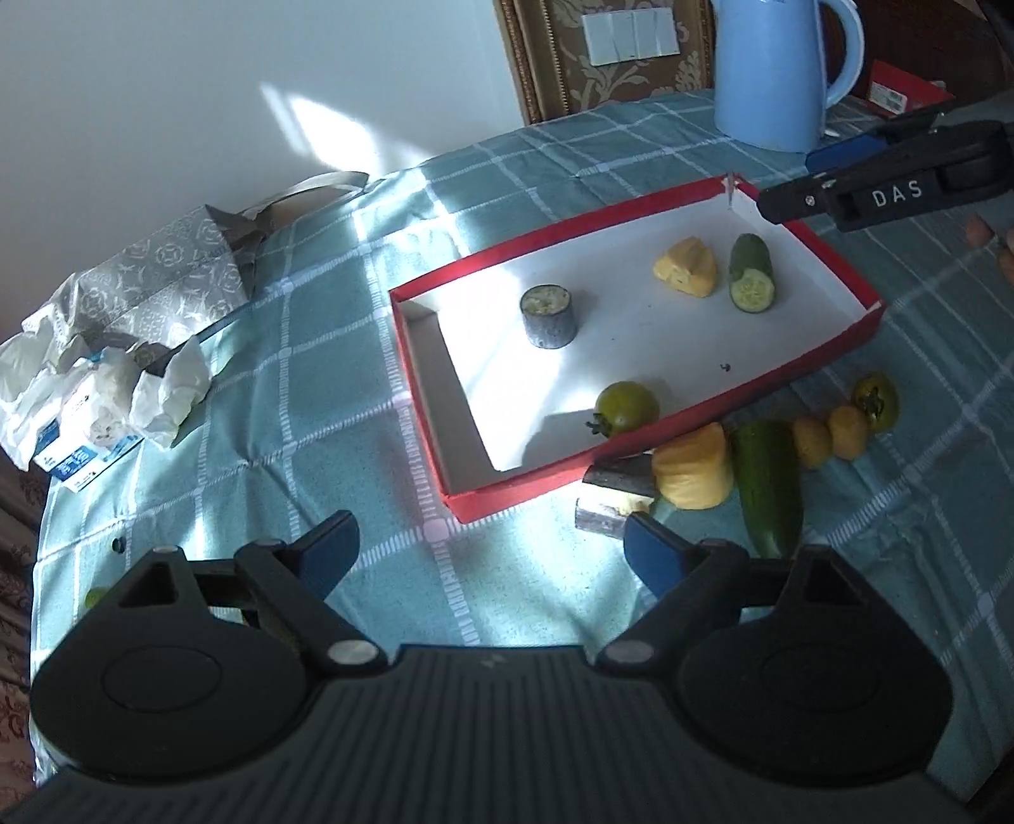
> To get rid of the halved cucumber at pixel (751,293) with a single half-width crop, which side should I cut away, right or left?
Right.
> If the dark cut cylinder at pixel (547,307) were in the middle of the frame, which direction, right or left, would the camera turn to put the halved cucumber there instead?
Right.
